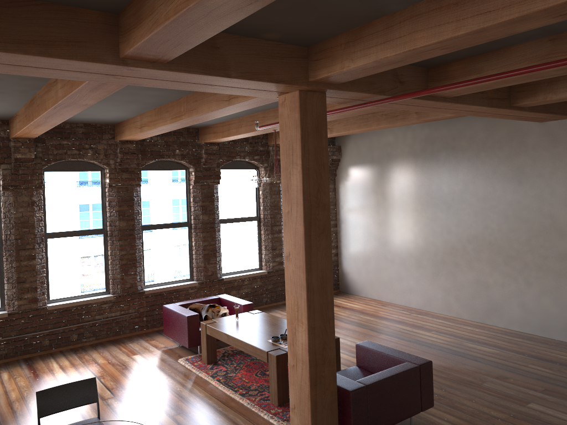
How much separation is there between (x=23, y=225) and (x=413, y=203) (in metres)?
6.36

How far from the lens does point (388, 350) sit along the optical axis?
16.4 ft

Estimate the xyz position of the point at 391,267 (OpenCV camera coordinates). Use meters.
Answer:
(2.06, 1.48, 9.37)

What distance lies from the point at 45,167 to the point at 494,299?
23.5 feet

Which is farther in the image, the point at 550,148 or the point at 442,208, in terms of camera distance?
the point at 442,208

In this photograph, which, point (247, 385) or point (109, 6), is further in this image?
point (247, 385)

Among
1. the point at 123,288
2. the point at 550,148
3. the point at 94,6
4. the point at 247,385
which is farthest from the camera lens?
the point at 123,288

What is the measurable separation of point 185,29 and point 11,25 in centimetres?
98

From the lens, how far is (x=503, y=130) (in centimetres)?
746

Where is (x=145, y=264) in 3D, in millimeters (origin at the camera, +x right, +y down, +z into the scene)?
(-2320, 1250, 8237)

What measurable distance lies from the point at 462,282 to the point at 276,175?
381 cm

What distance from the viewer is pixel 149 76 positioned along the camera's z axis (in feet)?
10.8

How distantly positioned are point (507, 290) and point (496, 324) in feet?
1.98

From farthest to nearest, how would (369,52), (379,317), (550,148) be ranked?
1. (379,317)
2. (550,148)
3. (369,52)

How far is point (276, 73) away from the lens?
12.0 feet

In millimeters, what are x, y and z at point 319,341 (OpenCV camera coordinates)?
(296, 1238, 4010)

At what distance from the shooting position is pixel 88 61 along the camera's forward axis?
9.38 feet

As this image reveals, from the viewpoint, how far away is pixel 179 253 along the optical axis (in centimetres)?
860

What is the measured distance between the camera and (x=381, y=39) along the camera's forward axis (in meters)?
3.21

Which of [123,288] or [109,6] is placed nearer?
[109,6]

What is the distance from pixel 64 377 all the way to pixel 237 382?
228 cm

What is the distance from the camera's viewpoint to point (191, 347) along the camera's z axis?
6.71 metres

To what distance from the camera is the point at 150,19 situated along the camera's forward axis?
2.54 metres
